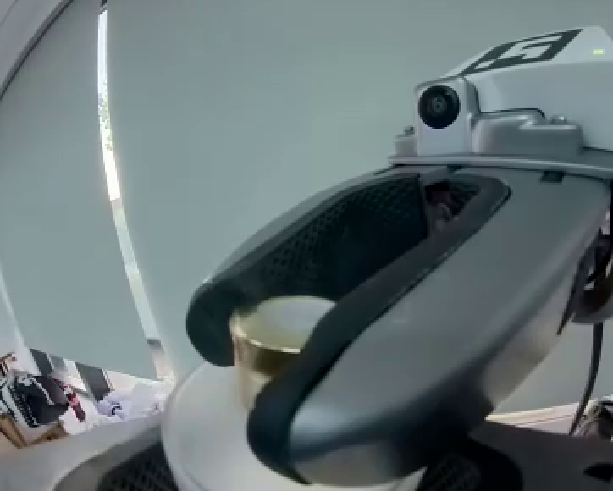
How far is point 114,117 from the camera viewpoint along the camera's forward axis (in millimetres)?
739

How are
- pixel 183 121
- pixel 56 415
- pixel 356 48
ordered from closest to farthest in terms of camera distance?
pixel 356 48, pixel 183 121, pixel 56 415

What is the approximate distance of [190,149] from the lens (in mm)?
685

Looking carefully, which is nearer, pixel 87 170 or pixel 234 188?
pixel 234 188

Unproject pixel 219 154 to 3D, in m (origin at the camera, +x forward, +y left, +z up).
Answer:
(0.666, 0.232, 0.252)

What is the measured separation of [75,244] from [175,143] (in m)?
0.700

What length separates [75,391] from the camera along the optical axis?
4.074ft

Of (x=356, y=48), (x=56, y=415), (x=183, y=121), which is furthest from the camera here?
(x=56, y=415)

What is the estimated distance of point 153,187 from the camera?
0.730m

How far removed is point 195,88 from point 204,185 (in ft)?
0.954

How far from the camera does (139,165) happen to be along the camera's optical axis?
734 millimetres

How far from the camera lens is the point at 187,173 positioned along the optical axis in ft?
2.282

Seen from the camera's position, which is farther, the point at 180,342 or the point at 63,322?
the point at 63,322

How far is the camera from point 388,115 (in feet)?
1.843

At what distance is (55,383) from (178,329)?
108.8 centimetres

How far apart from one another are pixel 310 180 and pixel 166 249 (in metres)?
0.498

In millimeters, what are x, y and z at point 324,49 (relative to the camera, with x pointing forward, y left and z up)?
(572, -51, 486)

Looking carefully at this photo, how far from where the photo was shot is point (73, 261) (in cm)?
89.0

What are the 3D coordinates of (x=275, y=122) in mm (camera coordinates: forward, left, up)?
(623, 74, 310)

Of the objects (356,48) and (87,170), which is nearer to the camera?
(356,48)

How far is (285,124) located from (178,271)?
0.534 meters

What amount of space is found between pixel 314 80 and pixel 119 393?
1696 millimetres

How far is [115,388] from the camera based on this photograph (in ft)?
3.937
